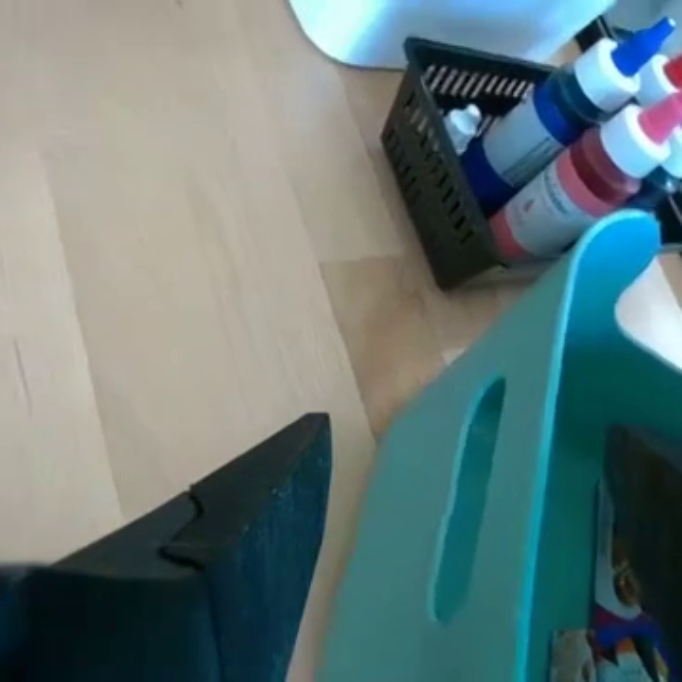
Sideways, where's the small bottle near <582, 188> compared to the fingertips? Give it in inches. 2.4in to the right.
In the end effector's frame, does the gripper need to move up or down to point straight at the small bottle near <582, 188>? Up.
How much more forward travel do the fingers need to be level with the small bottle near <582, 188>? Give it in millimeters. 179mm.
